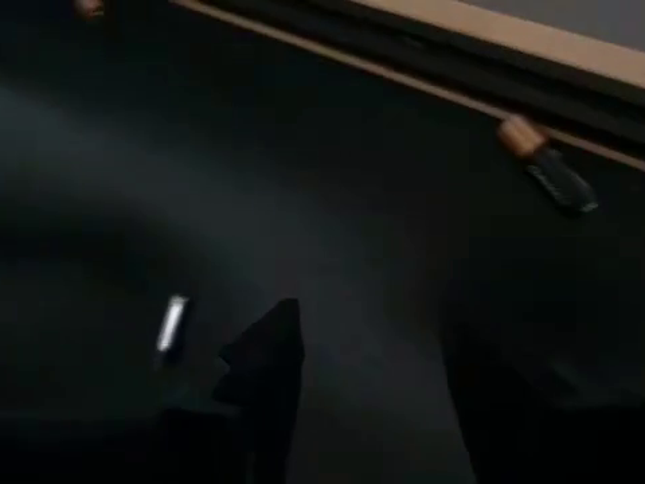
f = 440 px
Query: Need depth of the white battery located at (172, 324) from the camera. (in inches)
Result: Estimated at 9.9 in.
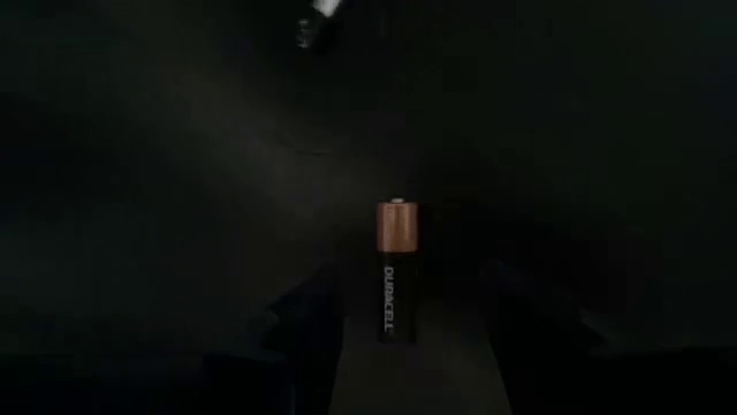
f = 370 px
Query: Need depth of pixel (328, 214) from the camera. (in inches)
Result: Estimated at 5.7 in.
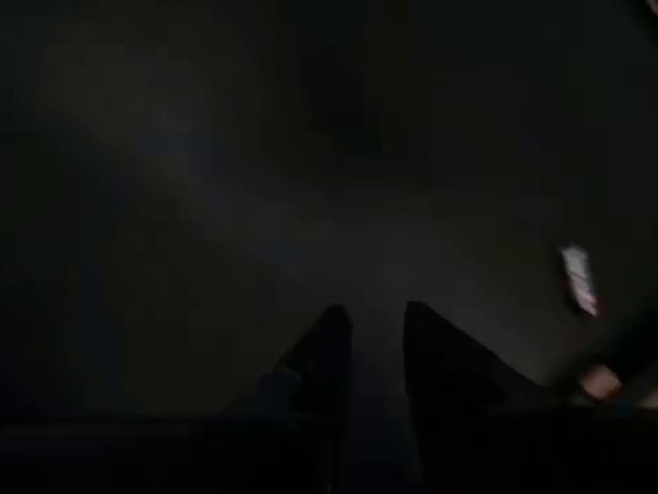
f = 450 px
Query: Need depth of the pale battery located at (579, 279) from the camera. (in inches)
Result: Estimated at 9.5 in.
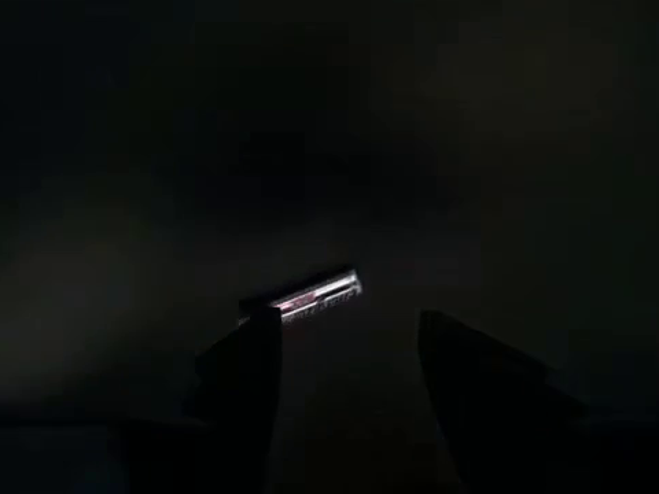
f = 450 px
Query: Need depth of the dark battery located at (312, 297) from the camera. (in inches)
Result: Estimated at 6.4 in.
